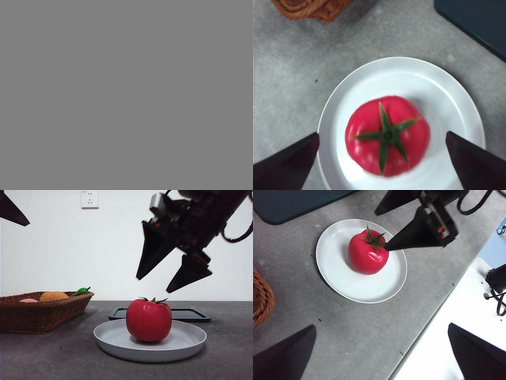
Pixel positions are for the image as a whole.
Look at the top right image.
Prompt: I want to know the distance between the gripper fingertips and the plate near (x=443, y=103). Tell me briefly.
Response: Something like 0.105 m.

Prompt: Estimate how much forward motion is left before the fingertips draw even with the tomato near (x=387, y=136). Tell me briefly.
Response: Close to 0.025 m.

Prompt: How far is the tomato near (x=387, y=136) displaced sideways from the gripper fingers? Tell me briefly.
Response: From here, 0.003 m to the right.

